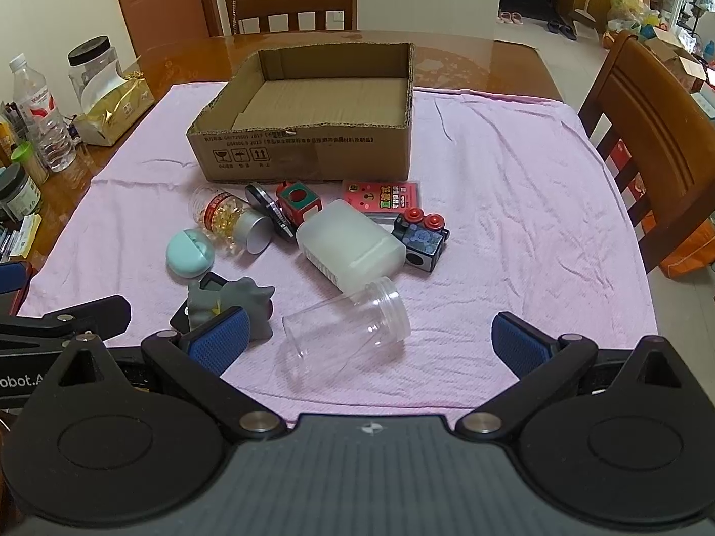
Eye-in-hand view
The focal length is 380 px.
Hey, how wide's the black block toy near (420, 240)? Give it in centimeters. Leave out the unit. 5.4
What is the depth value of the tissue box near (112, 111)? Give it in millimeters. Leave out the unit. 501
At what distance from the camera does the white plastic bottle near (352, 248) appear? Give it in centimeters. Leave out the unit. 32.5
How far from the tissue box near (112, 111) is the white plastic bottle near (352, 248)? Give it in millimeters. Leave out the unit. 500
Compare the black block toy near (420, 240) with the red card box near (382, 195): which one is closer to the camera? black block toy
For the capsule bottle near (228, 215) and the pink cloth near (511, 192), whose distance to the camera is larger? pink cloth
